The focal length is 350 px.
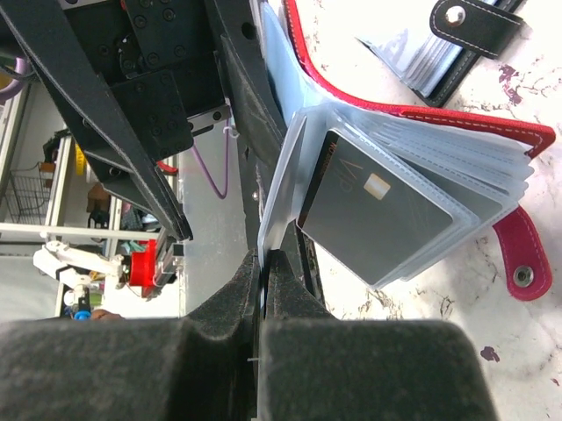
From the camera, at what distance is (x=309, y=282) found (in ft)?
1.163

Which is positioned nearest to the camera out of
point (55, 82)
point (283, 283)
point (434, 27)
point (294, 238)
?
point (283, 283)

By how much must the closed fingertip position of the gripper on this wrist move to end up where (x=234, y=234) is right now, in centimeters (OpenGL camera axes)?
(-7.3, -1.5, -39.3)

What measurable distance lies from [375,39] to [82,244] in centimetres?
256.9

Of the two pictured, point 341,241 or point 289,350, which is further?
point 341,241

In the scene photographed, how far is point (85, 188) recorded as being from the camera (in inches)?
88.57

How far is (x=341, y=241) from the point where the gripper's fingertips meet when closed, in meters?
0.033

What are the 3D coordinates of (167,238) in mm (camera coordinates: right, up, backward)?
(-324, -70, -956)

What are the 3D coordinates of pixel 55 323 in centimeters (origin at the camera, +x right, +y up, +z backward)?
(-2.3, -1.1, -3.4)

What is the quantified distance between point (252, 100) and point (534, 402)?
199mm

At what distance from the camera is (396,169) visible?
11.8 cm

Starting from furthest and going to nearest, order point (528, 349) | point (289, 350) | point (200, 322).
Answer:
point (528, 349)
point (200, 322)
point (289, 350)

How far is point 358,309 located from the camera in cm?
27.6

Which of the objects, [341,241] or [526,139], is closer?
[526,139]

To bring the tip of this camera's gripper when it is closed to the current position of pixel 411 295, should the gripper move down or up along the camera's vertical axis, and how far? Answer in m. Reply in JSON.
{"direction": "down", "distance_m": 0.036}

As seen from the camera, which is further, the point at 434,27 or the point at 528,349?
the point at 434,27

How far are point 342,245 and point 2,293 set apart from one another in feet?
8.764

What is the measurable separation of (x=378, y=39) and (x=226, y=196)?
1.264 feet

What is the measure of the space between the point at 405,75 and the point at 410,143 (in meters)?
0.138

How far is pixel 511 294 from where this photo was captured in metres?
0.169

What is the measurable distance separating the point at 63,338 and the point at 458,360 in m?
0.037

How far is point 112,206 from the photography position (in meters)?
2.078

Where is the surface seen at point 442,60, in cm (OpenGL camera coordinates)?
(9.9, 9.6, -21.4)

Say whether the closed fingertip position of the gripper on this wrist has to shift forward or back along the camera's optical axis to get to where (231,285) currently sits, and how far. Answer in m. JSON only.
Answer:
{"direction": "back", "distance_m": 0.045}

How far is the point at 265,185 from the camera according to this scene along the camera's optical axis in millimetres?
448

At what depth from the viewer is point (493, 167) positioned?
117 mm

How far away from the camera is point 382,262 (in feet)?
0.486
